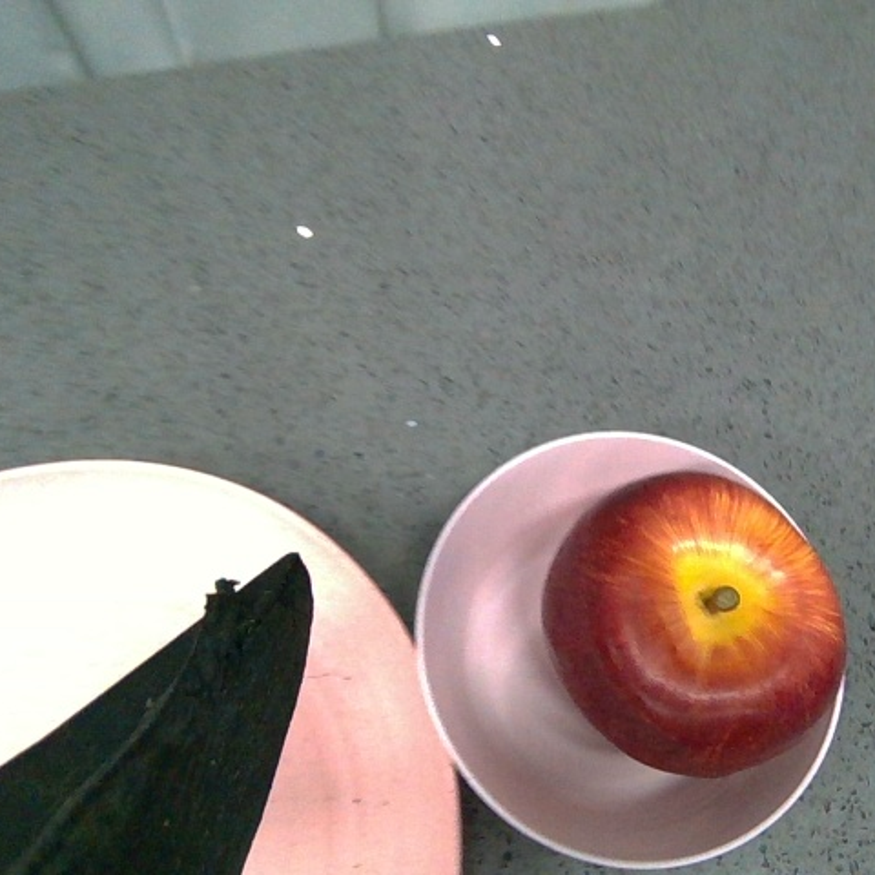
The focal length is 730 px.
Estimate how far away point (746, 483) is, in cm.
21.4
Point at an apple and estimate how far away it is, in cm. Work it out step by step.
Pixel: (693, 620)
Endpoints: (583, 515), (802, 734)
Size in the image = √((802 - 583)² + (734 - 515)²) = 310 px
Actual size ≈ 7.8 cm
Distance = focal length × actual size / size in the image = 730 × 7.8 / 310 = 18.4 cm
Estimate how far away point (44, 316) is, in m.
0.293
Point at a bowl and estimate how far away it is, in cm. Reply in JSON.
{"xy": [514, 733], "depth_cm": 22.0}
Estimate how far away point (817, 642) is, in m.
0.178
